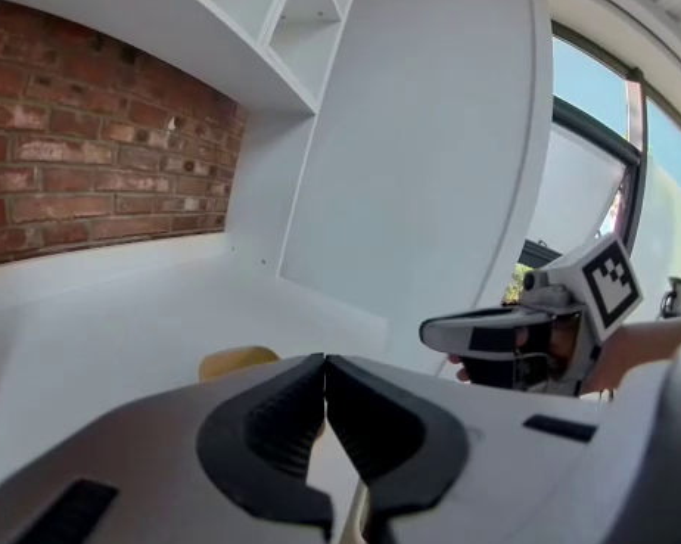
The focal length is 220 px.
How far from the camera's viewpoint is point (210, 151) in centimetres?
59.0

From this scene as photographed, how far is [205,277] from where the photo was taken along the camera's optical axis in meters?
0.540

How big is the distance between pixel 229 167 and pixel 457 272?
98.3cm

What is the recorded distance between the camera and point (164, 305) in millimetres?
379

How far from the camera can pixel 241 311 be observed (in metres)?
0.469

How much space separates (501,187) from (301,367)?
992mm

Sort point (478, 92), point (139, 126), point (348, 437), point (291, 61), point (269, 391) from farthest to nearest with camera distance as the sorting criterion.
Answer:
point (478, 92)
point (291, 61)
point (139, 126)
point (348, 437)
point (269, 391)

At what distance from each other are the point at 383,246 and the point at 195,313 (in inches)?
28.47

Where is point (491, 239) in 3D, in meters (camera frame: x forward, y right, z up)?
(0.802, 0.605, 0.116)

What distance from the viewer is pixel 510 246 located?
77.9cm

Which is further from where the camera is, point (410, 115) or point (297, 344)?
point (410, 115)

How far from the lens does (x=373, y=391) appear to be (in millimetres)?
75

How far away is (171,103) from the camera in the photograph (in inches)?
15.24

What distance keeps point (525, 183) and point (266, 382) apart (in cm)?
106.0

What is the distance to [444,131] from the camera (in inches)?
29.23

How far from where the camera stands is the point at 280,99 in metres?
0.461

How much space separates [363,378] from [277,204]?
2.052 feet

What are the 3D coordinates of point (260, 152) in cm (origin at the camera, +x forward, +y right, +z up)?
(59.9, -24.6, 36.8)

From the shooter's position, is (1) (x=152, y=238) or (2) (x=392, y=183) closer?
(1) (x=152, y=238)

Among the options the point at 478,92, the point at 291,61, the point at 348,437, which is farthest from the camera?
the point at 478,92

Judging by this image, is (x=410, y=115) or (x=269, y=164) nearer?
(x=269, y=164)

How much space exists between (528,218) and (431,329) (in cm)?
90.0

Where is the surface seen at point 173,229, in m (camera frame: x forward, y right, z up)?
(0.576, -0.520, 0.123)
